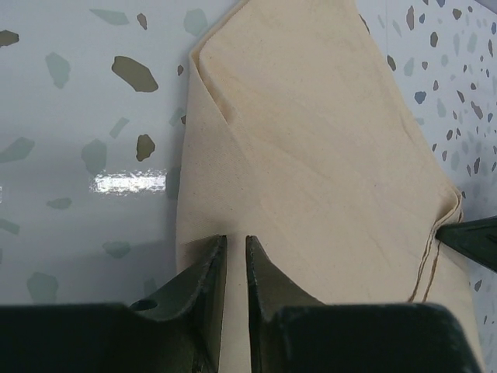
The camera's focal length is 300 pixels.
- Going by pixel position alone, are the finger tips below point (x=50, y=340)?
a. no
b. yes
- a
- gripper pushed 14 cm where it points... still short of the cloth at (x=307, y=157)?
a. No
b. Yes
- a
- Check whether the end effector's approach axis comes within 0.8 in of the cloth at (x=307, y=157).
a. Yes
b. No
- b
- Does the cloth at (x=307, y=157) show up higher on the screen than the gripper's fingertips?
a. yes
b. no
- a
